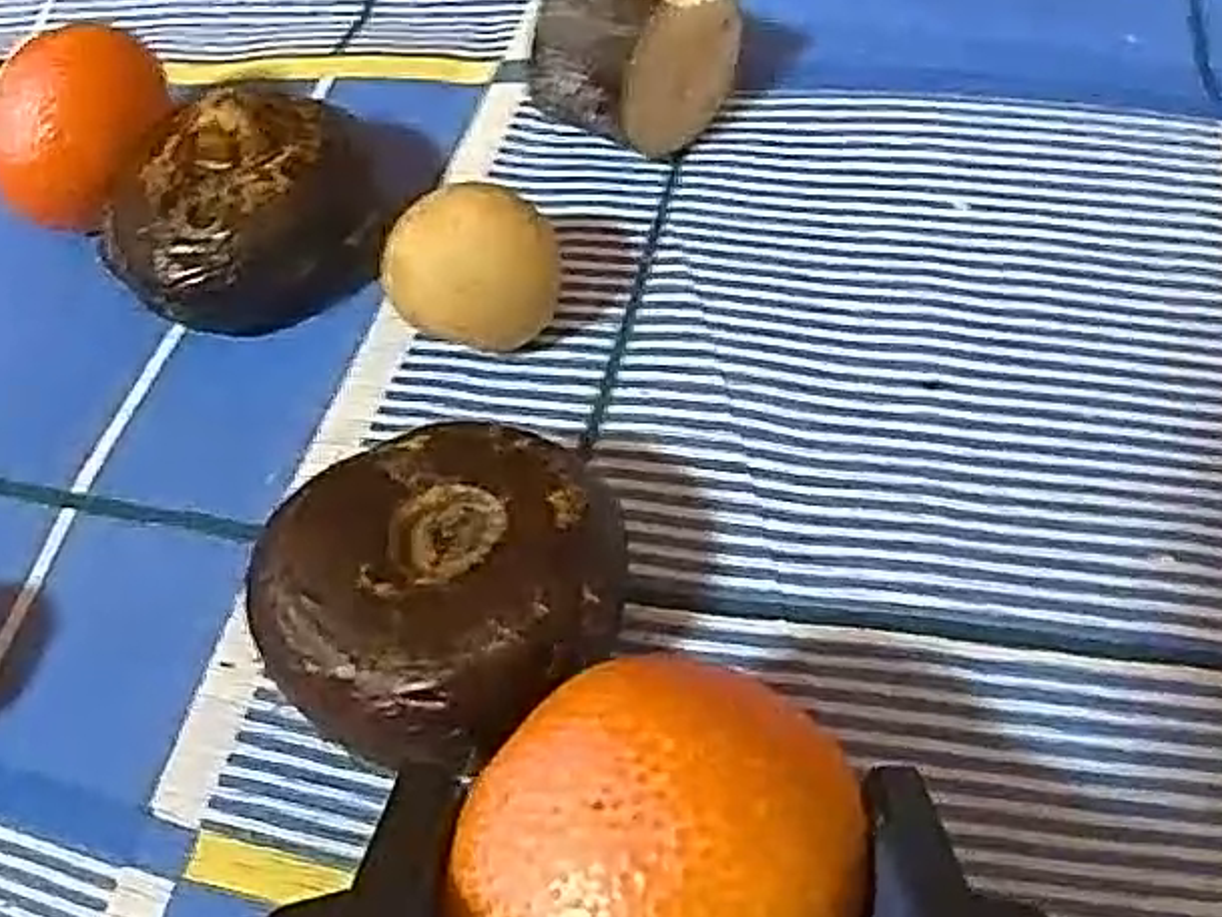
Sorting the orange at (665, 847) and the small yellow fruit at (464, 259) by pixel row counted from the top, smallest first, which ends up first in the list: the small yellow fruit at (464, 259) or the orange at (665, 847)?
the small yellow fruit
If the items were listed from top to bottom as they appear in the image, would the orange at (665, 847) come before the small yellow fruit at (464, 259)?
no
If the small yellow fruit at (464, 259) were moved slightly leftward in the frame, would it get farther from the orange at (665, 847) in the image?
yes
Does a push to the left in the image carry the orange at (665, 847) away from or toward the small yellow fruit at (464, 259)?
toward
